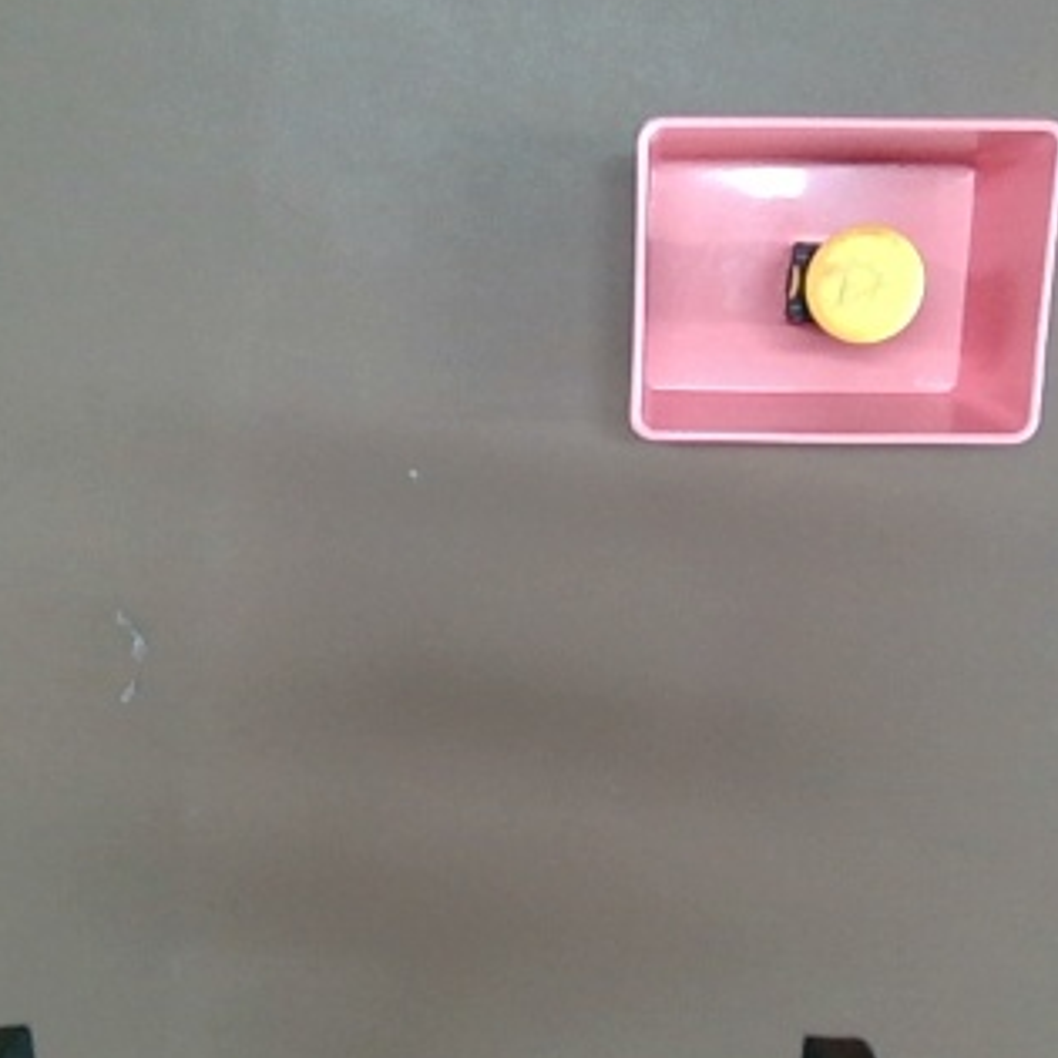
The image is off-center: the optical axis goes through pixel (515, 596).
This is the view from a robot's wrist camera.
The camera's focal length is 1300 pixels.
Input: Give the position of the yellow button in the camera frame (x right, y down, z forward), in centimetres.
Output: (11.7, -10.9, 43.2)
